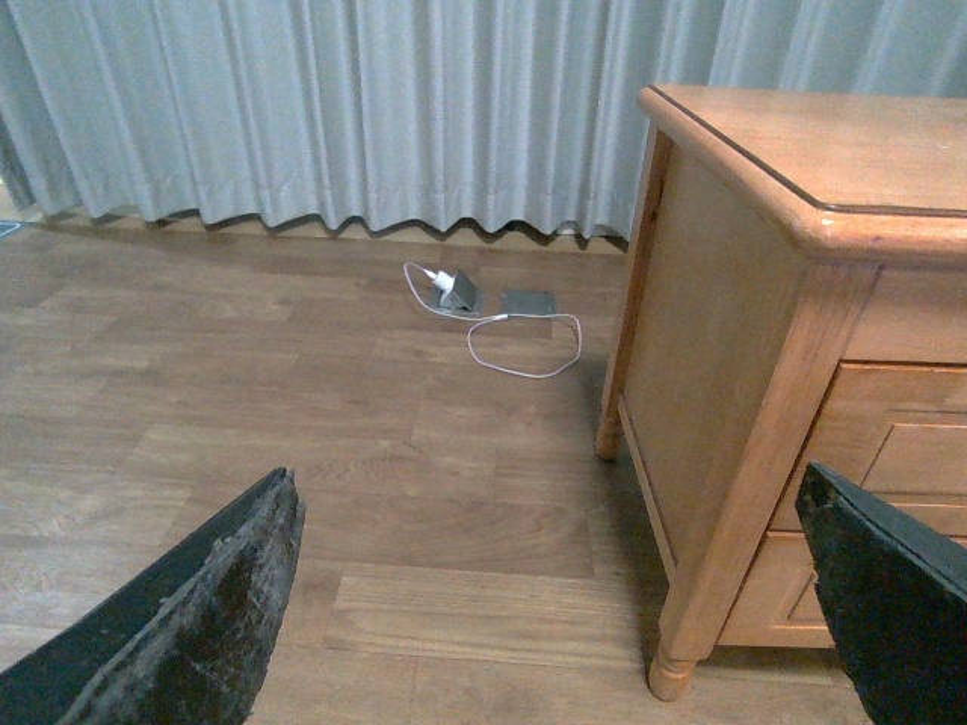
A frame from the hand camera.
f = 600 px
- the drawer seen at (898, 440) lateral position vs fingertips: 11 inches to the right
- tool tip to the drawer seen at (898, 440) along axis: 10 inches
